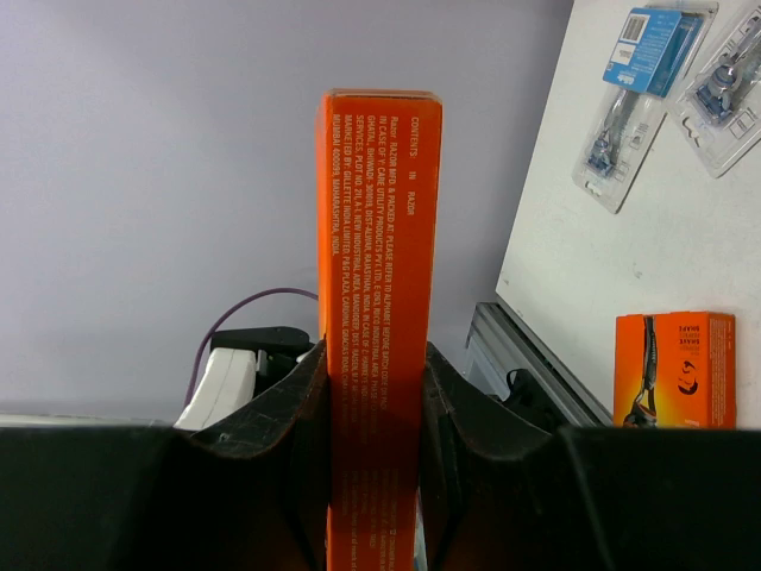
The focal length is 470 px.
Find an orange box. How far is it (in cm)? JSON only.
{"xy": [674, 357], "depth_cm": 37.1}
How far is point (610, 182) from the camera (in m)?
0.50
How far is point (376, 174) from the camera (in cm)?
9.9
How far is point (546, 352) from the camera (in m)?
0.61
